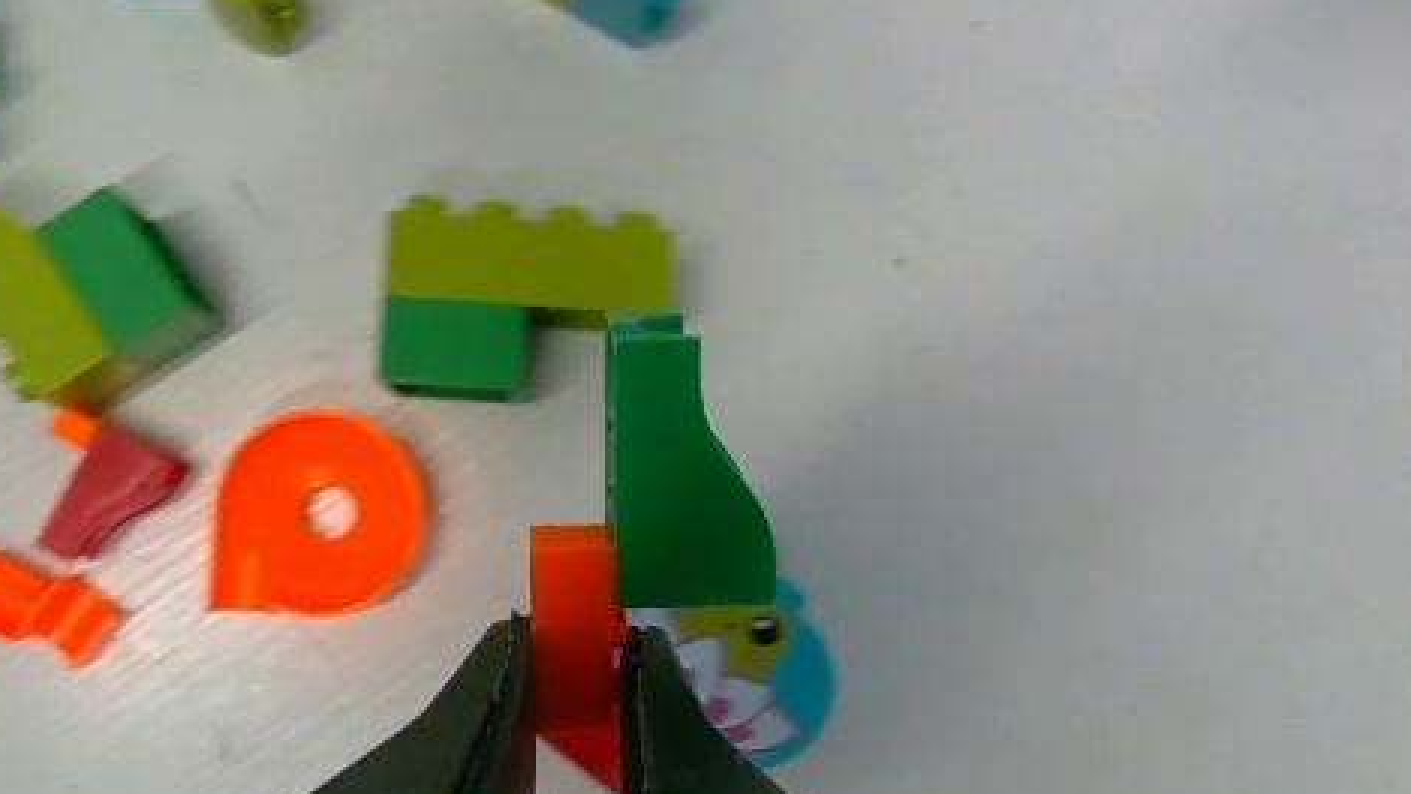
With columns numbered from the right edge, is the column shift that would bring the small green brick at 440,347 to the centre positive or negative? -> negative
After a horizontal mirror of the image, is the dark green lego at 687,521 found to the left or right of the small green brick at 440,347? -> left
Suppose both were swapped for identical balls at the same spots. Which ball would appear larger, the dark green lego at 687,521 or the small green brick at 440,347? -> the dark green lego
